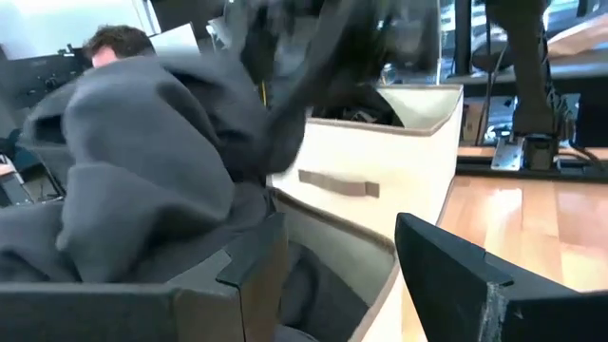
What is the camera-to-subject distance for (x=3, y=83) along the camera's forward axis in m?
2.10

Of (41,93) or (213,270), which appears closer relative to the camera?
(213,270)

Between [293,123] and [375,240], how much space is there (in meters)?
0.10

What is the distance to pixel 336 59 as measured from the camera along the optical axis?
202 mm

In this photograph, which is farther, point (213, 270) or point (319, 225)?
point (319, 225)

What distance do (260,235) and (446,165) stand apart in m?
0.54

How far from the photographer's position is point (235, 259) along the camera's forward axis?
2.76 inches

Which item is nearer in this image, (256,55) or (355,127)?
(256,55)

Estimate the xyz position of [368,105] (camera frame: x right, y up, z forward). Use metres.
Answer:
(0.109, 0.121, 0.548)

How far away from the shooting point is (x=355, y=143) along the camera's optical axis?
477 mm

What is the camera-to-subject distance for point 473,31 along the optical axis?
1002 mm

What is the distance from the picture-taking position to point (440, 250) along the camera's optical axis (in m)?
0.07

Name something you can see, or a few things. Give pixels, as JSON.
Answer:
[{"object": "draped garment", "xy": [142, 162]}]

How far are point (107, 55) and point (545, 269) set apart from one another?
1.25 meters

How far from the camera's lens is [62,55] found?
2303mm

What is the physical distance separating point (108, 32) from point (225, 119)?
3.476 feet

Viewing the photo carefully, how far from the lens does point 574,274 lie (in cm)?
41.0

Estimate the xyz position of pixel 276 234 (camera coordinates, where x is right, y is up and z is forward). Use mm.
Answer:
(-8, -17, 86)
